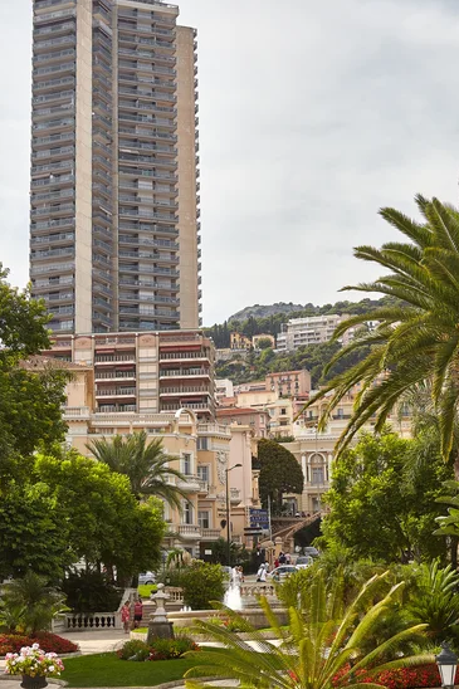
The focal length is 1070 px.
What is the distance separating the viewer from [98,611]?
43678mm

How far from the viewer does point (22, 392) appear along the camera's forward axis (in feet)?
100

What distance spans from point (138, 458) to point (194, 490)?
17.5 metres

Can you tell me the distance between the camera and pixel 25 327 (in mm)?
32348

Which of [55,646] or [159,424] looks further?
[159,424]

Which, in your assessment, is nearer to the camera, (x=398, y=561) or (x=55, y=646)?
(x=55, y=646)

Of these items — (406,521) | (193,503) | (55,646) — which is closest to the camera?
(55,646)

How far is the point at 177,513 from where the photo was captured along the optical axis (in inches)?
2925

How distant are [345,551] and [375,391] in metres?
17.4

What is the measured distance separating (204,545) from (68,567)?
34174 millimetres

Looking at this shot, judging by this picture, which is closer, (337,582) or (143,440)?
(337,582)

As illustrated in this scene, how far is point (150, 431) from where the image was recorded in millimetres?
75621

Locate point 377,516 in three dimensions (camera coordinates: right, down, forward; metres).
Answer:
(5.63, 6.51, 40.40)

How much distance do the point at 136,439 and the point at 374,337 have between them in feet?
124

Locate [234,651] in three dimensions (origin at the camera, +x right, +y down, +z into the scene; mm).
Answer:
(72, 4403, 15253)

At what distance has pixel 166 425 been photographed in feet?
251

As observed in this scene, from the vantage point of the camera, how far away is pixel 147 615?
4358cm

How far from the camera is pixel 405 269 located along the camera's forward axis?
2252 centimetres

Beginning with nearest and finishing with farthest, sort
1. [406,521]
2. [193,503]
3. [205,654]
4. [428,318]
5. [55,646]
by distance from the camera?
[205,654]
[428,318]
[55,646]
[406,521]
[193,503]

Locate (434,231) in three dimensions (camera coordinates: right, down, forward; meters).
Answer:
(4.26, -2.34, 22.17)

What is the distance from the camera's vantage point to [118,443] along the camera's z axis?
58.9 m

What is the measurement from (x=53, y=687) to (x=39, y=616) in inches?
217

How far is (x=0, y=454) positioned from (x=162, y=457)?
3235 centimetres
